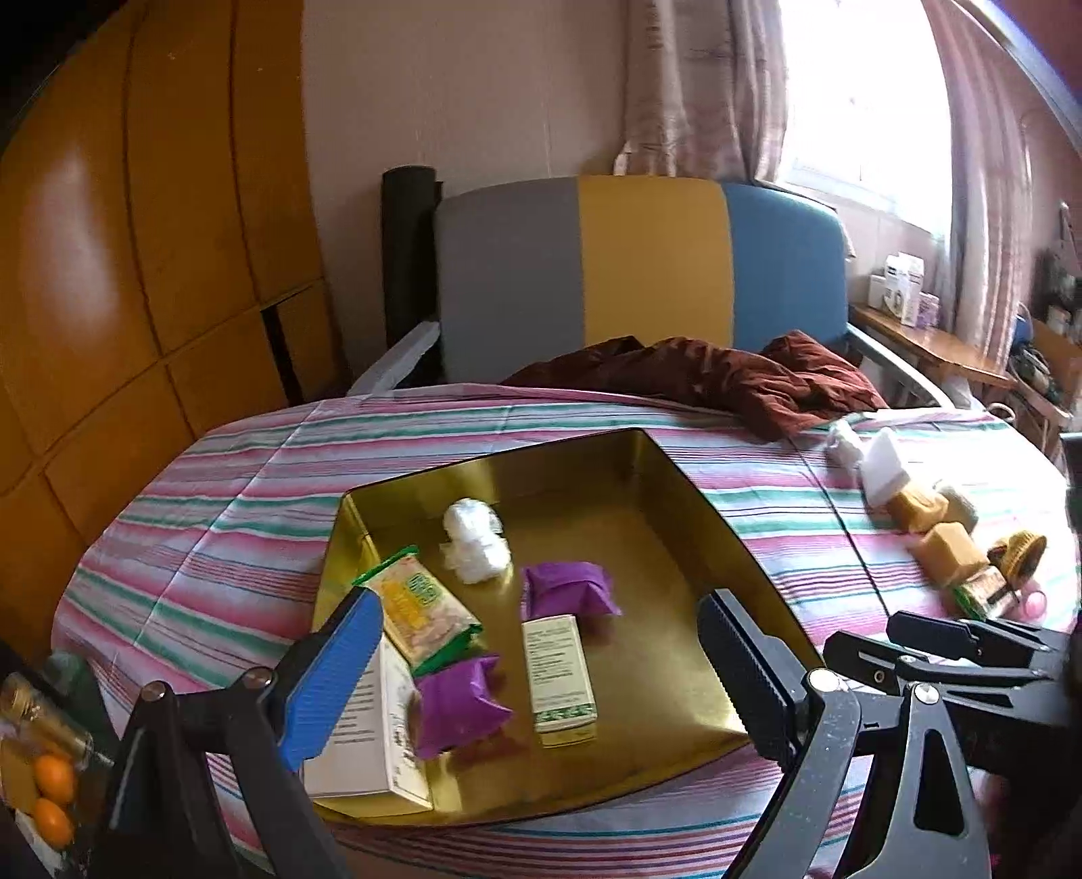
Along the image's vertical axis, the white box located at (x=359, y=738) is displaced from the gold tin tray located at (x=609, y=514) in this direction: down.
In this photo, the way the dark red cloth located at (x=711, y=379) must go, left or right, to reach the white wad is left.
Horizontal centring requires the white box located at (x=359, y=738) to move toward the right.
the gold tin tray located at (x=609, y=514) is the destination; in depth from the camera, the white box located at (x=359, y=738) goes farther
